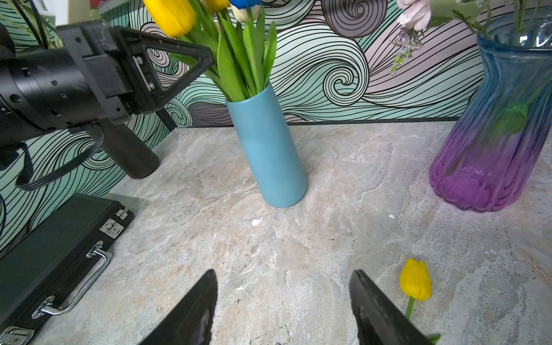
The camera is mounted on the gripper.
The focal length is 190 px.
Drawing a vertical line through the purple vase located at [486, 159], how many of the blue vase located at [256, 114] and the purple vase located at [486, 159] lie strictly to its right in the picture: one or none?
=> none
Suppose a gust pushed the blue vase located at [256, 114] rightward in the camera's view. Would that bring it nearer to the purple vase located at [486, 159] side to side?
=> yes
